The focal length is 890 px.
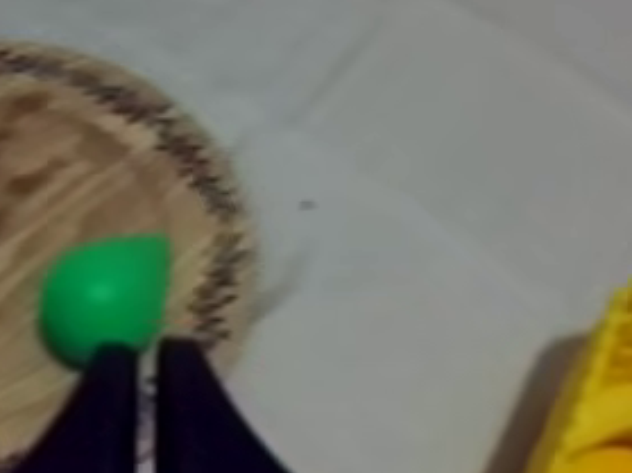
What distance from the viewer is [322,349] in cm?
49.1

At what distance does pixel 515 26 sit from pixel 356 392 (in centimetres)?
34.3

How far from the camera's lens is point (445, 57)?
0.641 meters

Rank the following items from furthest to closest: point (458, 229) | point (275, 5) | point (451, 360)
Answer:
point (275, 5) > point (458, 229) > point (451, 360)

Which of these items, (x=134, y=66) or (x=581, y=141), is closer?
(x=134, y=66)

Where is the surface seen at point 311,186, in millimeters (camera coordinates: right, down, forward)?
(-3, -31, 549)

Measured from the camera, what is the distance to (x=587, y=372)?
405mm

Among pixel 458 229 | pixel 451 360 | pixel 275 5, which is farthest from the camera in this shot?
pixel 275 5

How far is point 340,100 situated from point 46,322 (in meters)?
0.265

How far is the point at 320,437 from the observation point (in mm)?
464

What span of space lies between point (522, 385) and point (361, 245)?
0.130 m

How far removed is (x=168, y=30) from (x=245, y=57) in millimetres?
57

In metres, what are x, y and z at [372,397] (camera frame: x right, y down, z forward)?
(0.032, 0.089, 0.484)

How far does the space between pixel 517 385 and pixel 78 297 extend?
26.1 cm

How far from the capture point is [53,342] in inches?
16.69

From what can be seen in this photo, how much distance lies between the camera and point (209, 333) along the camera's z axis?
0.466 m

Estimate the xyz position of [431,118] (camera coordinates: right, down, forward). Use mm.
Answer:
(81, -80, 604)

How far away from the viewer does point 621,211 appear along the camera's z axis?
606 mm

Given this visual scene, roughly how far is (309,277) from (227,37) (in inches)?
7.53

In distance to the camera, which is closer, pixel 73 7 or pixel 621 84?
pixel 73 7

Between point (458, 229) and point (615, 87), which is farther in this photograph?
point (615, 87)

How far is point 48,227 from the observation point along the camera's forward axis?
1.593 feet

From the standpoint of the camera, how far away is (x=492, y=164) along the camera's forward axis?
1.960 feet
